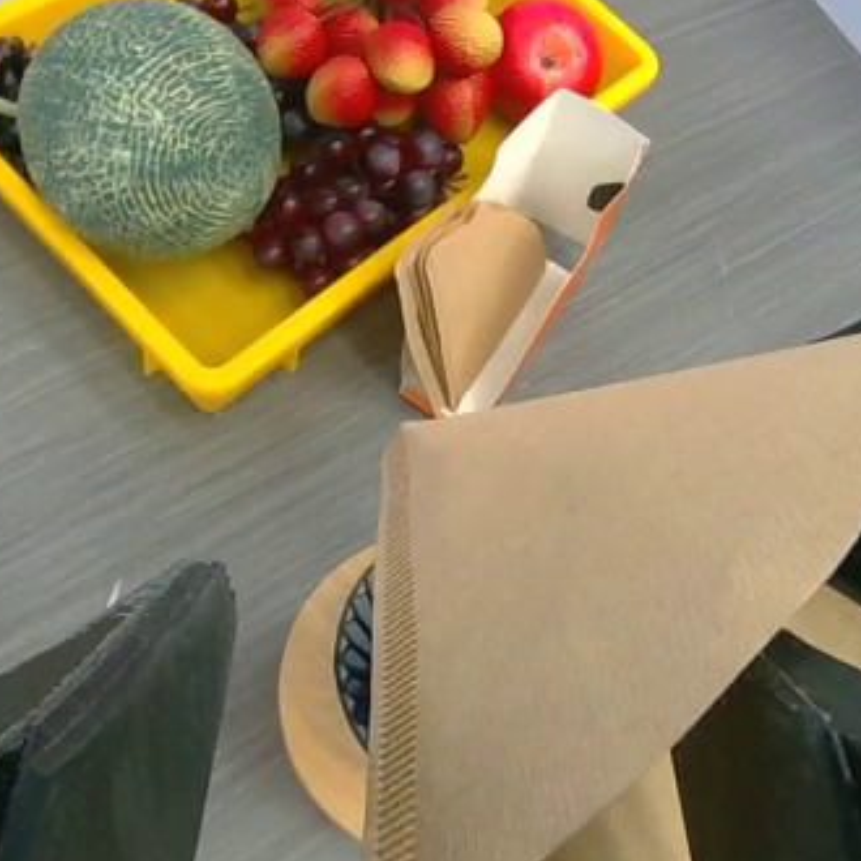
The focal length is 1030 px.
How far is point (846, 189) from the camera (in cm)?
73.0
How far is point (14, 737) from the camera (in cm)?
8.2
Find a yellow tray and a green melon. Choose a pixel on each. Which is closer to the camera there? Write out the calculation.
Yellow tray: pixel (215, 322), depth ~ 56.2 cm
Green melon: pixel (152, 129), depth ~ 44.0 cm
Compare the depths: 44.0 < 56.2
Answer: green melon
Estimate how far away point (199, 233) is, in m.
0.482
